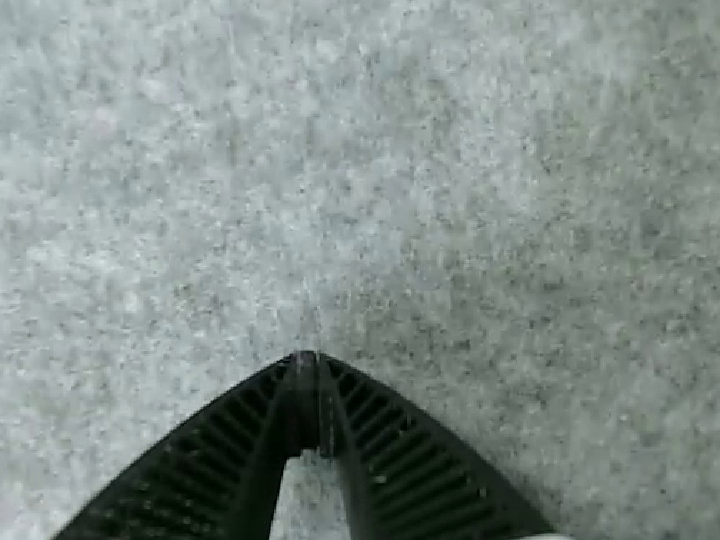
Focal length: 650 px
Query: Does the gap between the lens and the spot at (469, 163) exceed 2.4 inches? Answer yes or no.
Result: yes
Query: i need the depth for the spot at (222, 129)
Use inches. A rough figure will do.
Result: 5 inches
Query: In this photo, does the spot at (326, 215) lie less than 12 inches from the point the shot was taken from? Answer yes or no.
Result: yes
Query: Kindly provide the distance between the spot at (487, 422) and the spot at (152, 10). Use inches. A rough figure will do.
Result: 4 inches
